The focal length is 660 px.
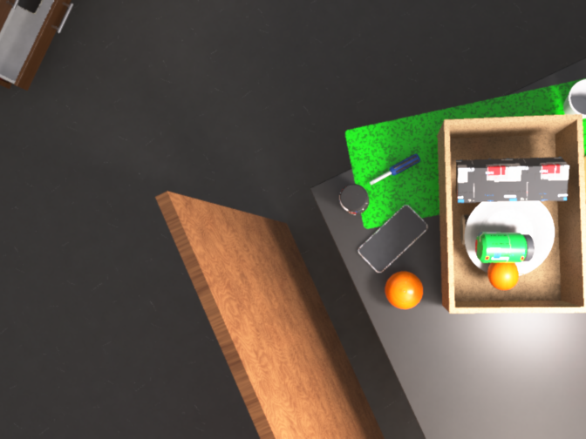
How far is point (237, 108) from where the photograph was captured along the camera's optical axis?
85.22 inches

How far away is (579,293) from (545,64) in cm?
101.1

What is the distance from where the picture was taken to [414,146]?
1.471m

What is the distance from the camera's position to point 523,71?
80.39 inches

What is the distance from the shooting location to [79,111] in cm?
224.2

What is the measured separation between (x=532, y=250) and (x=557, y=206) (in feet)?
0.629

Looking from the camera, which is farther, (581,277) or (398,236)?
(398,236)

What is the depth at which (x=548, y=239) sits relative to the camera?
53.12 inches

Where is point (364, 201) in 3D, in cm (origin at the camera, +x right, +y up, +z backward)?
(15.0, 3.7, -136.3)

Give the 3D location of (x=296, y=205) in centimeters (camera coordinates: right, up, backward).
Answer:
(1.3, 4.7, -212.2)

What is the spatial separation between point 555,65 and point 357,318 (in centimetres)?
99.7

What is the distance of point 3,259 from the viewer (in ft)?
7.400

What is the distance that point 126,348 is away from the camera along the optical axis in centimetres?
218.0

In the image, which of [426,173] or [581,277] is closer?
[581,277]

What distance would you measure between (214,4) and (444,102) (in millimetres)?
825

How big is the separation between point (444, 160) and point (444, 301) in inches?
11.96

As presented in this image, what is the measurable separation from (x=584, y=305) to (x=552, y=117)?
36.6 cm

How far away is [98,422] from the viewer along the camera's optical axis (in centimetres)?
218.2

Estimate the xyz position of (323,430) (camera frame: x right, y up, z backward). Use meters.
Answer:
(0.057, -0.401, -1.244)

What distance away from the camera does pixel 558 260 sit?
4.638ft
